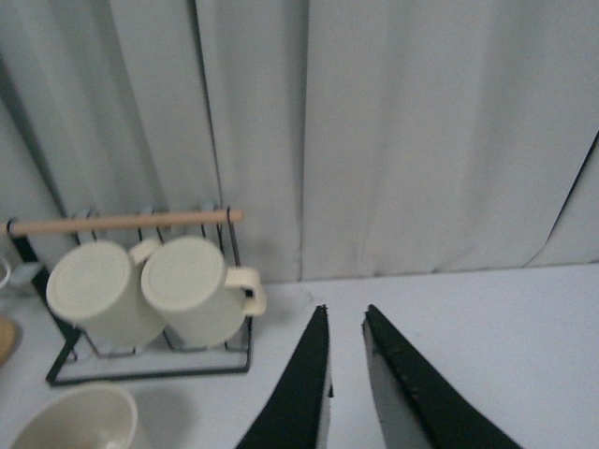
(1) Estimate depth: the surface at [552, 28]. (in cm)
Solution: 33.9 cm
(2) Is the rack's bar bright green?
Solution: No, the bar along the top of the rack is a light wood brown.
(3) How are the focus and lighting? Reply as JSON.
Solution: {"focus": "slightly soft", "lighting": "even and diffuse"}
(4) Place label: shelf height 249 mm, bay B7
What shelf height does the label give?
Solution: The label gives a shelf height of 249 mm.
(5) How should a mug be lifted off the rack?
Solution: Grip it gently and lift it clear of the wires.
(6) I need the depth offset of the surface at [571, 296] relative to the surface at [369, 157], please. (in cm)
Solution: 10.2 cm
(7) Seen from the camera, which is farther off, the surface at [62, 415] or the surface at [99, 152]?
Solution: the surface at [99, 152]
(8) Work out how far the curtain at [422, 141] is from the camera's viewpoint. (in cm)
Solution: 40.4 cm
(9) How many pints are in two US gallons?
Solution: 16 US pints
